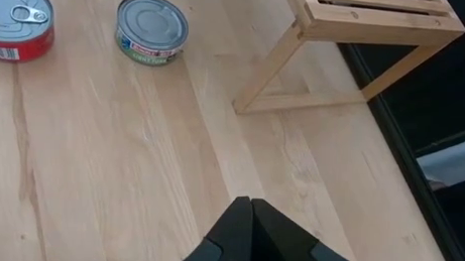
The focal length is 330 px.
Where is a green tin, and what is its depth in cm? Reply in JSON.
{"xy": [151, 26], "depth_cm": 38.6}
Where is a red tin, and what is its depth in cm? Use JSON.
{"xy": [2, 18], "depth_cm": 31.6}
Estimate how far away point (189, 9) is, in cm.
46.8
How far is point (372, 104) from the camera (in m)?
0.53
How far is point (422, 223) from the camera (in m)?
0.47
